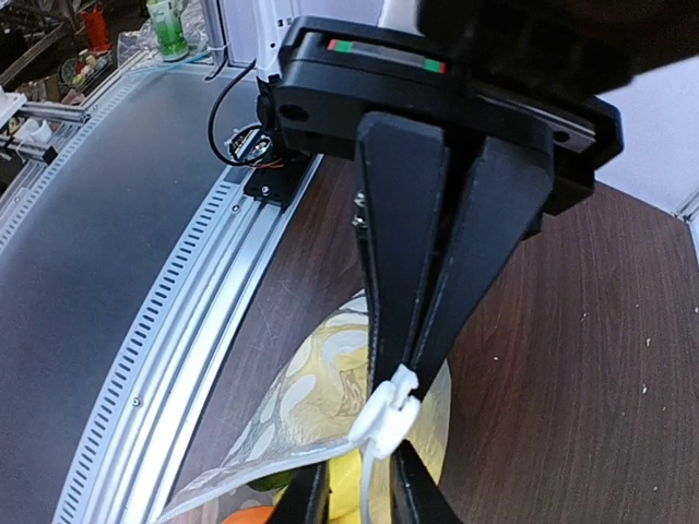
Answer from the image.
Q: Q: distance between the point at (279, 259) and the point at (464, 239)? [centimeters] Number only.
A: 38.2
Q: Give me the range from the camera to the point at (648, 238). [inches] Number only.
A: 19.7
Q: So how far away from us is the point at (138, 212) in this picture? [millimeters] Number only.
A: 468
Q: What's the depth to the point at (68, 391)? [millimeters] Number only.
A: 336
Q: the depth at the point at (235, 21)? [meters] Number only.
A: 0.573
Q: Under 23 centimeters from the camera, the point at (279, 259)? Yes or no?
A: No
